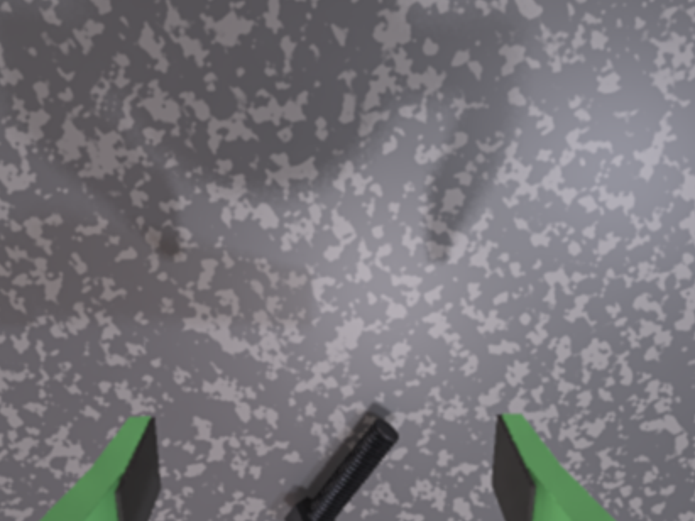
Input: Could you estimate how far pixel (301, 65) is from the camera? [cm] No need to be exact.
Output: 19
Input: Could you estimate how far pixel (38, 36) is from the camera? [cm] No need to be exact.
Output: 18
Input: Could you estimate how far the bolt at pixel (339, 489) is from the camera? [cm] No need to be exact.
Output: 21
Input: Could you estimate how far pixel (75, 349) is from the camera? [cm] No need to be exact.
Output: 21
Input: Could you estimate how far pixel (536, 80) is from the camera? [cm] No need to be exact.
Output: 19
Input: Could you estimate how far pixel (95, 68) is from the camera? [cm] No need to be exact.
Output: 18
